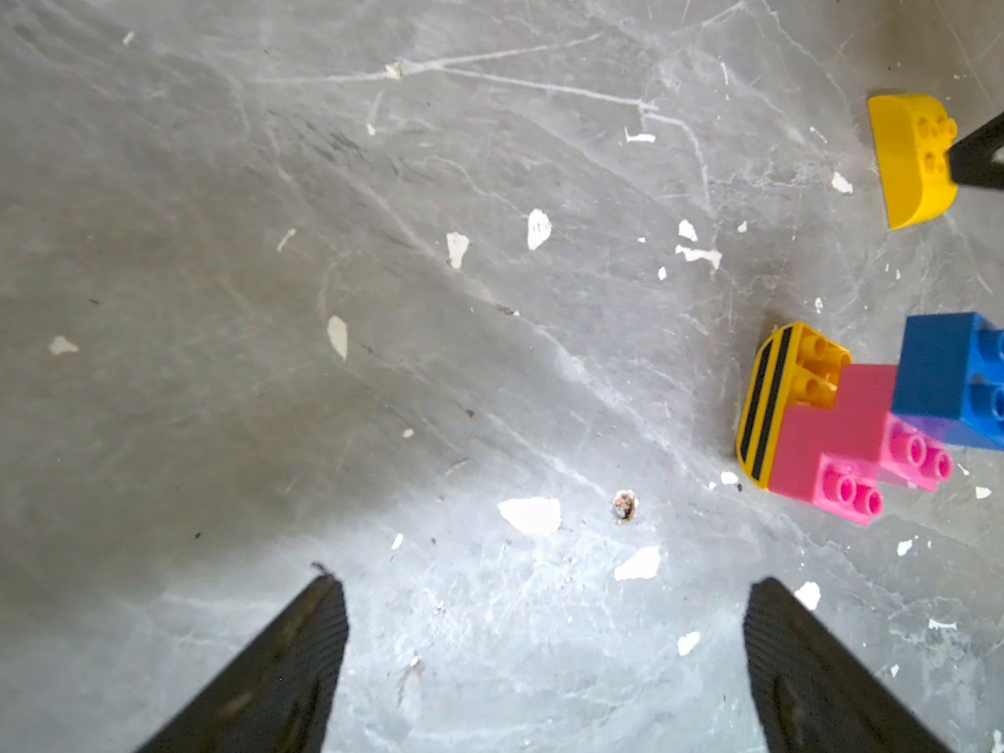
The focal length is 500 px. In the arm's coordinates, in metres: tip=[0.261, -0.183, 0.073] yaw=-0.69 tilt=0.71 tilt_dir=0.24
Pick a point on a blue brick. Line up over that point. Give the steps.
Blue brick: pixel (966, 370)
Where the gripper would land: (440, 516)
Offset right in the image ~ 0.128 m
Offset up in the image ~ 0.041 m
Image right, in the arm's axes = (cos(yaw), sin(yaw)) = (cos(-0.69), sin(-0.69)) = (0.771, -0.637)
Image up, in the arm's axes = (-sin(yaw), cos(yaw)) = (0.637, 0.771)
Move = offset right * image right + offset up * image up = 0.128 * (0.771, -0.637) + 0.041 * (0.637, 0.771) = (0.125, -0.050) m
Goal = tip + move = (0.261, -0.183) + (0.125, -0.050) = (0.386, -0.233) m
Distance to move = sqrt(0.125**2 + (-0.050)**2) = 0.135 m
Lined up already (within 0.02 m)? 0.135 >= 0.02, so no
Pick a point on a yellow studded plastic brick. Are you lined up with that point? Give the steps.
Yellow studded plastic brick: pixel (916, 133)
Where the gripper would land: (440, 516)
Offset right in the image ~ 0.223 m
Offset up in the image ~ 0.146 m
Image right, in the arm's axes = (cos(yaw), sin(yaw)) = (cos(-0.69), sin(-0.69)) = (0.771, -0.637)
Image up, in the arm's axes = (-sin(yaw), cos(yaw)) = (0.637, 0.771)
Move = offset right * image right + offset up * image up = 0.223 * (0.771, -0.637) + 0.146 * (0.637, 0.771) = (0.265, -0.029) m
Goal = tip + move = (0.261, -0.183) + (0.265, -0.029) = (0.526, -0.212) m
Distance to move = sqrt(0.265**2 + (-0.029)**2) = 0.267 m
Lined up (within 0.02 m)? 0.267 >= 0.02, so no
